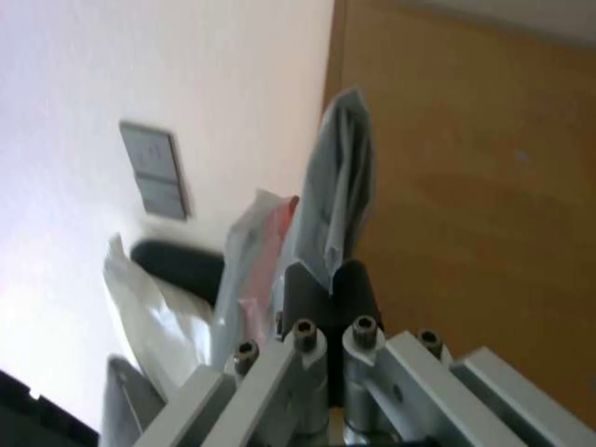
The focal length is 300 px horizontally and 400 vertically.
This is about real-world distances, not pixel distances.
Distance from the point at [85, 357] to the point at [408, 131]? 149.6 cm
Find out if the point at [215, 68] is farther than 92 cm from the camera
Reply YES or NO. NO
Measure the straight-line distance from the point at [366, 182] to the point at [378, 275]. 5.4 cm
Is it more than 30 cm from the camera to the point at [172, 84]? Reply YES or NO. YES
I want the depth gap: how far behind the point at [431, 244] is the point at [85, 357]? 107.6 cm
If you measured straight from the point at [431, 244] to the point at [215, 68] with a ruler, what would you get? 34.2 cm
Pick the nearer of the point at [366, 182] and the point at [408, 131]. The point at [366, 182]
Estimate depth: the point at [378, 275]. 16.8 cm
